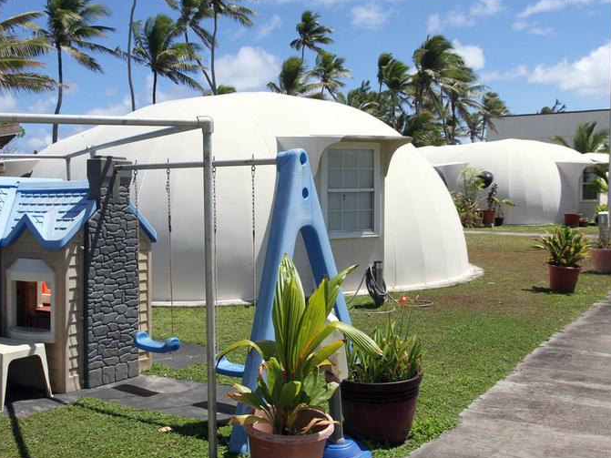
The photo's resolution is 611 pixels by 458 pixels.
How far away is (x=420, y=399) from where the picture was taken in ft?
22.4

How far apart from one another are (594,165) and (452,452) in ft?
102

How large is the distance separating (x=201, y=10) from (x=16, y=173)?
85.7ft

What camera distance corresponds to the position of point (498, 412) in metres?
6.45

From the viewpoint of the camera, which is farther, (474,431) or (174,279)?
(174,279)

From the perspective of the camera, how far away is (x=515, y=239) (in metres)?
25.6

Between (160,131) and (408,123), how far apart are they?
39.4 meters

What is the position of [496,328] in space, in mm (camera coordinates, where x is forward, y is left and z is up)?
(10251, -2889, -1501)

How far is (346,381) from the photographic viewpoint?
5.63 m

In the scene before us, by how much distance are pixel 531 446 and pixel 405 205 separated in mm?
8597

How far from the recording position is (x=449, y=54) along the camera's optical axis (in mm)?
45946

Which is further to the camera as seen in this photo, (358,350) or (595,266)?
(595,266)

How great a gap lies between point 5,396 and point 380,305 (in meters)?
6.88

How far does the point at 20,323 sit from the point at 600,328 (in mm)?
8336

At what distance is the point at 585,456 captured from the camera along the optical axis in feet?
17.9

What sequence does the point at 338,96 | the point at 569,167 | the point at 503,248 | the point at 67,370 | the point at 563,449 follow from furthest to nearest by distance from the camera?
the point at 338,96 > the point at 569,167 > the point at 503,248 > the point at 67,370 > the point at 563,449

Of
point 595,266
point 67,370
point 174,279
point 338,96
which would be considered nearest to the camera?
point 67,370

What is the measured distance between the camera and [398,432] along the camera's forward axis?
5590 millimetres

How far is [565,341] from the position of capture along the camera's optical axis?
9.46 metres

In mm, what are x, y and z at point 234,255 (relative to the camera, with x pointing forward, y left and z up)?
(11920, 1280, -474)

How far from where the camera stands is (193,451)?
214 inches

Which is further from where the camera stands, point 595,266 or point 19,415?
point 595,266

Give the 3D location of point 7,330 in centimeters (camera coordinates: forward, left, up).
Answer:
(721, 329, -112)
